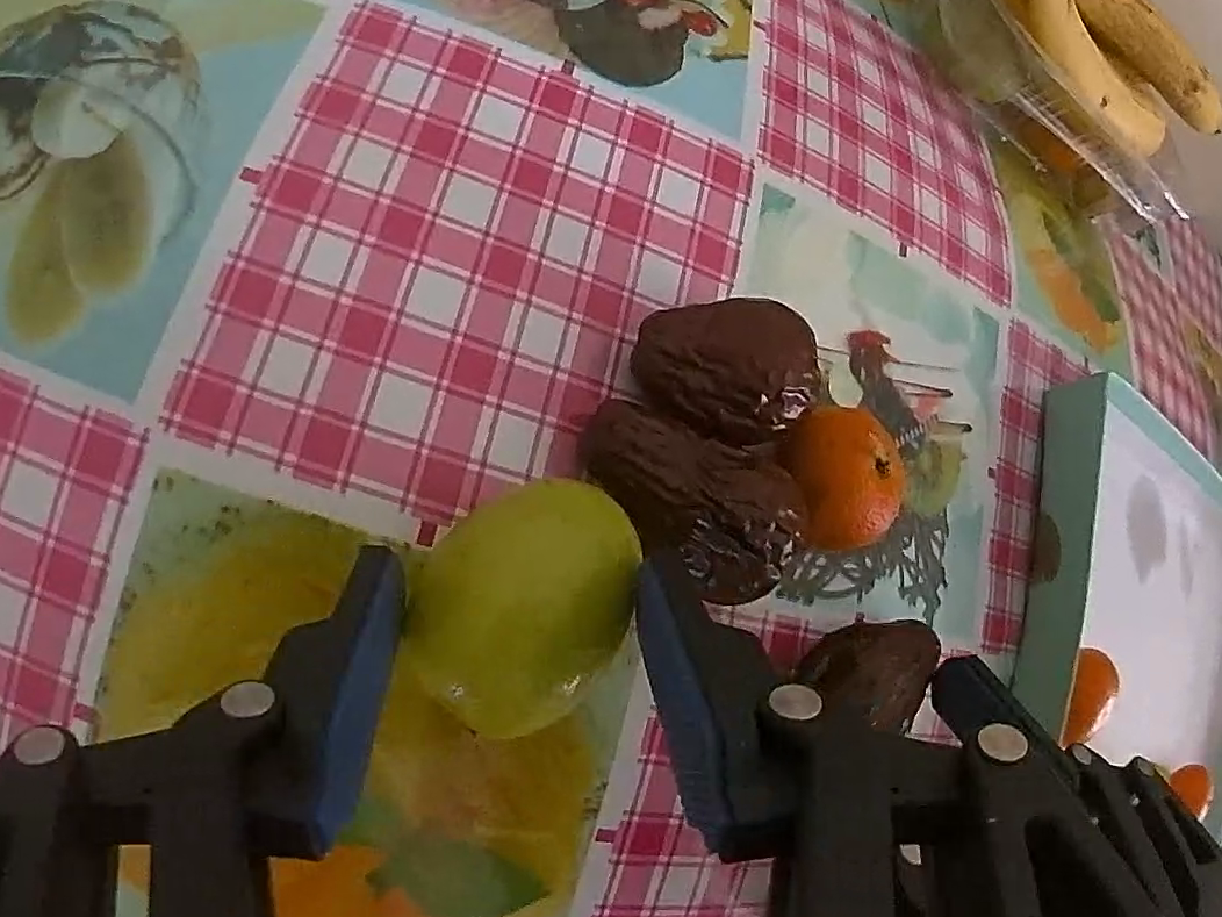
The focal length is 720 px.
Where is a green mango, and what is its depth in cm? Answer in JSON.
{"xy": [523, 604], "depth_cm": 11.3}
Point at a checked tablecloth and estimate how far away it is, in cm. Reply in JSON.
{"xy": [383, 256], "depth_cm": 15.9}
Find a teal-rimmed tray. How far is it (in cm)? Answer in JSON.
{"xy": [1069, 511], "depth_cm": 18.7}
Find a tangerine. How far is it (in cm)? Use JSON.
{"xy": [848, 477], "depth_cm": 15.2}
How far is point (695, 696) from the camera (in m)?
0.082
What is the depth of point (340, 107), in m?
0.164
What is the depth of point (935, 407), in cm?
20.1
